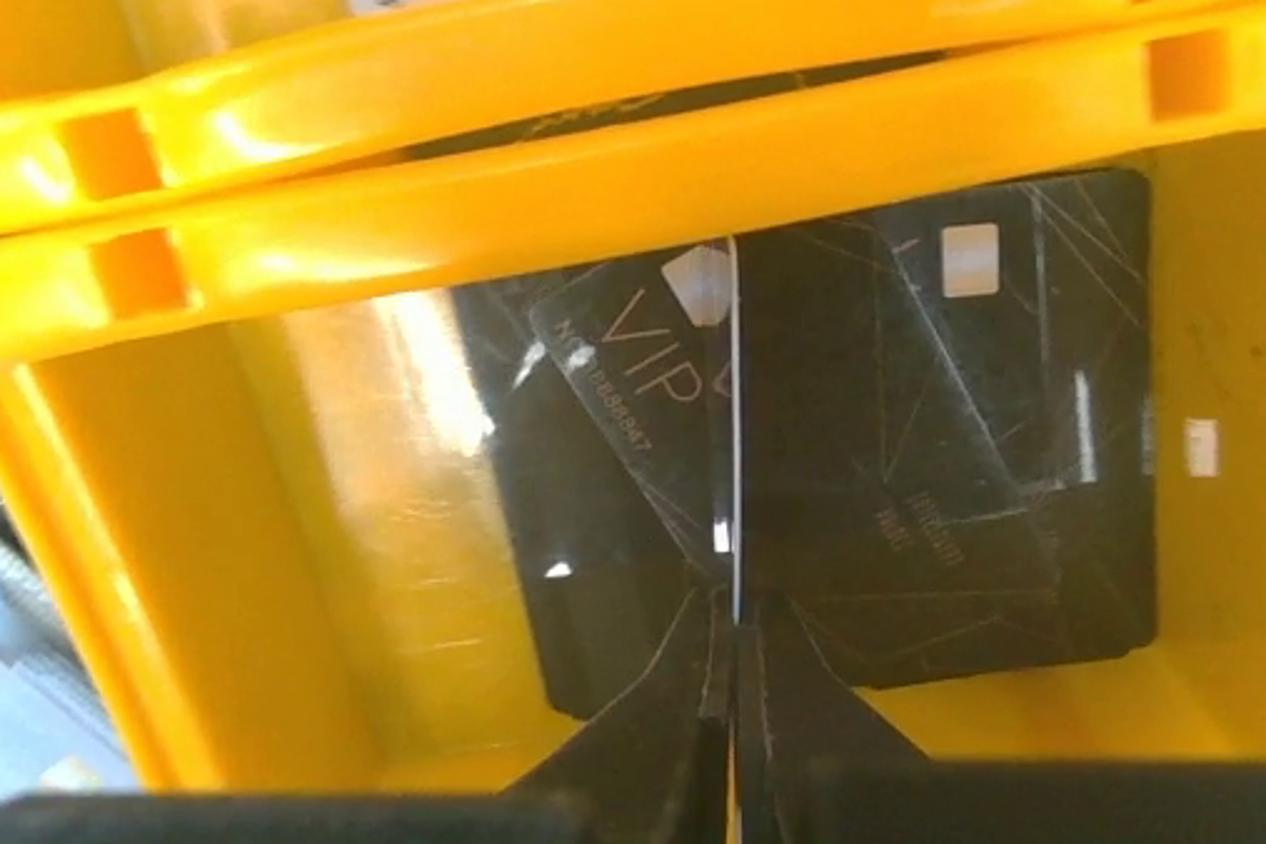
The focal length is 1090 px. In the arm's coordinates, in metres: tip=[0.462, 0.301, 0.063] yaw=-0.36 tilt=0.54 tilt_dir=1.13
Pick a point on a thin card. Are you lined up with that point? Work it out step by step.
Thin card: at (732, 433)
Going straight down, the gripper lands at: (693, 508)
Offset right in the image ≈ 0.007 m
Offset up in the image ≈ 0.013 m
Image right, in the arm's axes = (cos(yaw), sin(yaw)) = (cos(-0.36), sin(-0.36)) = (0.936, -0.352)
Image up, in the arm's axes = (-sin(yaw), cos(yaw)) = (0.352, 0.936)
Move = offset right × image right + offset up × image up = 0.007 × (0.936, -0.352) + 0.013 × (0.352, 0.936) = (0.011, 0.010) m
Target = tip + move = (0.462, 0.301) + (0.011, 0.010) = (0.473, 0.311) m
Distance to move = √(0.011² + 0.010²) = 0.015 m
Lined up (within 0.02 m)? 0.015 < 0.02, so yes
